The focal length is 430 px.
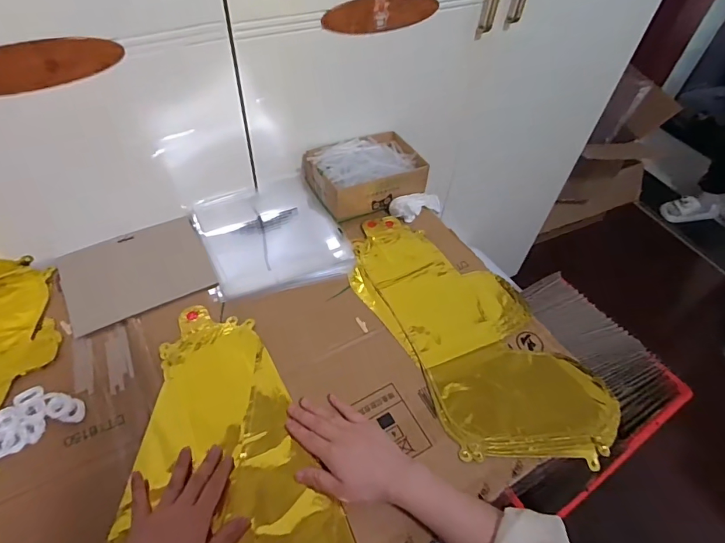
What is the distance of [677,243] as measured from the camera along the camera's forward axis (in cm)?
191.4

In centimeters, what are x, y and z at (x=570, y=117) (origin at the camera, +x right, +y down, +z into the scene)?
(58.6, -43.2, 121.0)

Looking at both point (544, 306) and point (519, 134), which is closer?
point (544, 306)

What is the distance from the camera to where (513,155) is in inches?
54.04

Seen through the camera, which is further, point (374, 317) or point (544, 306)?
point (544, 306)

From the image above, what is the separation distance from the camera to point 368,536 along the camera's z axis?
45.6 cm

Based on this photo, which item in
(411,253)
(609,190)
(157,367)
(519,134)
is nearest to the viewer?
(157,367)

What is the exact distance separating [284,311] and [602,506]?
1685 millimetres

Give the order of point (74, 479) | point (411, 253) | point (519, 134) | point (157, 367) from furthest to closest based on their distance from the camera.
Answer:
point (519, 134) > point (411, 253) > point (157, 367) > point (74, 479)

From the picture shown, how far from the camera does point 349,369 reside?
572 mm

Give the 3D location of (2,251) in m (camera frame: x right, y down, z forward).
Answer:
(-0.523, -0.029, 0.626)

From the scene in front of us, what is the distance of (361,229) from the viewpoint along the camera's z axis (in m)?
0.739

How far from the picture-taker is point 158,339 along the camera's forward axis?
579mm

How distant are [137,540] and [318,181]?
54.5 cm

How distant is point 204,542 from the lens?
41.1 centimetres

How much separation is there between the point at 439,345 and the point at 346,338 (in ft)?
0.425

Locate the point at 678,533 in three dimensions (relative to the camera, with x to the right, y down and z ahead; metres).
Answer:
(1.212, 1.005, 1.651)

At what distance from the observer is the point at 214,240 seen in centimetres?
69.3

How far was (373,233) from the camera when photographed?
0.729 meters

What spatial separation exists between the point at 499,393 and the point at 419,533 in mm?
197

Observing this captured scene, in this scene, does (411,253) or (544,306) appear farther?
(544,306)

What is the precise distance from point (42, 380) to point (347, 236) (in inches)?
18.15

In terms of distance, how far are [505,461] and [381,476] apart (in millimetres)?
165
